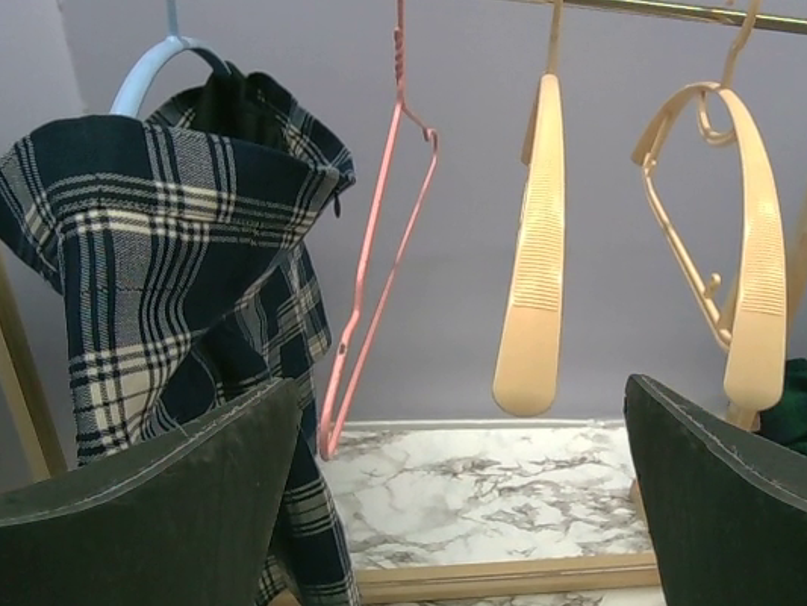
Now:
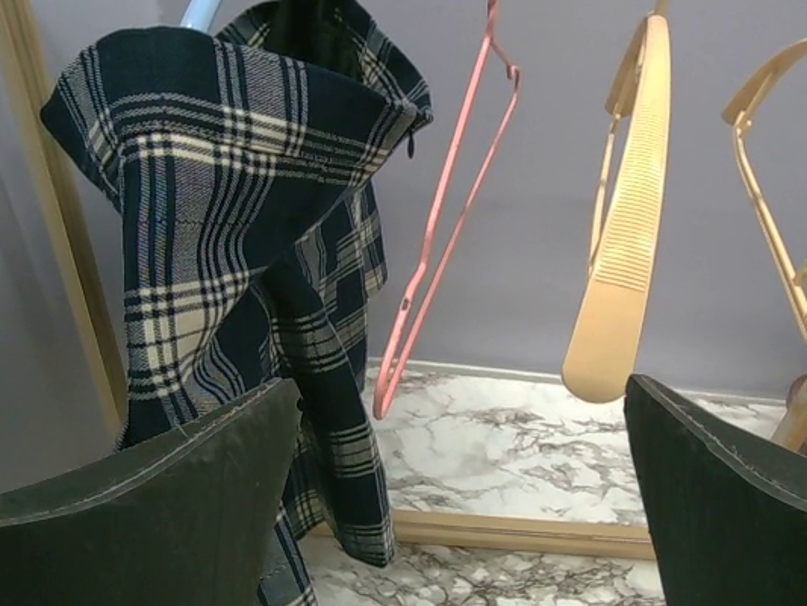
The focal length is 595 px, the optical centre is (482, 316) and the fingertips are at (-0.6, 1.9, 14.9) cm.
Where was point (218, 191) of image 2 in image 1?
[156, 259]
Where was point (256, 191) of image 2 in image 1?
[192, 257]
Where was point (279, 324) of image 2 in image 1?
[224, 389]
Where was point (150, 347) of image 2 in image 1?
[98, 409]
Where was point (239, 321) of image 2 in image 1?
[184, 384]
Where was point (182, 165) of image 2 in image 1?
[119, 237]
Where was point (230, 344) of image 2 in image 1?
[176, 406]
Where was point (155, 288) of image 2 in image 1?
[99, 353]
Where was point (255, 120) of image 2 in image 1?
[186, 192]
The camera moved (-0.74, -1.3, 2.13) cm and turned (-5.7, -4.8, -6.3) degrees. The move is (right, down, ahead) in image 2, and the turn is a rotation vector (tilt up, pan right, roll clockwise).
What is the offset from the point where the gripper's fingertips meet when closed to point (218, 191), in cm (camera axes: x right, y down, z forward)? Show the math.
In image 1: (156, 259)
Lens distortion: small
With the camera's turn undone = (156, 259) rotated by (5.7, 4.8, 6.3) degrees = (224, 170)
Shift in y = 170 - 191 = -21 px
Pixels from centre = 170 - 316 = -146 px
Depth = (focal length × move down - pixels from centre × move ahead) / shift = (595 × (-1.3) - (-146) × 2.13) / (-21) = (-773.5 - (-310.98)) / (-21) = -462.52 / (-21) = 22.0 cm
Right of the camera = (x - centre x) × depth / focal length = (218 - 482) × 22.0 / 595 = -9.8 cm
Down from the camera = (y - centre y) × depth / focal length = (191 - 316) × 22.0 / 595 = -4.6 cm
From the fingertips = (right, down, depth) - fingertips = (-9.8, -4.6, 22.0) - (-0.6, 1.9, 14.9) = (-9.2, -6.5, 7.1) cm
Between the fingers? no
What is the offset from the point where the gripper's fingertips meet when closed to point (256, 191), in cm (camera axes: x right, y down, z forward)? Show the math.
In image 1: (192, 257)
Lens distortion: small
With the camera's turn undone = (192, 257) rotated by (5.7, 4.8, 6.3) degrees = (258, 171)
Shift in y = 171 - 191 = -20 px
Pixels from centre = 171 - 316 = -145 px
Depth = (focal length × move down - pixels from centre × move ahead) / shift = (595 × (-1.3) - (-145) × 2.13) / (-20) = (-773.5 - (-308.85)) / (-20) = -464.65 / (-20) = 23.2 cm
Right of the camera = (x - centre x) × depth / focal length = (256 - 482) × 23.2 / 595 = -8.8 cm
Down from the camera = (y - centre y) × depth / focal length = (191 - 316) × 23.2 / 595 = -4.9 cm
From the fingertips = (right, down, depth) - fingertips = (-8.8, -4.9, 23.2) - (-0.6, 1.9, 14.9) = (-8.2, -6.8, 8.3) cm
Between the fingers? no
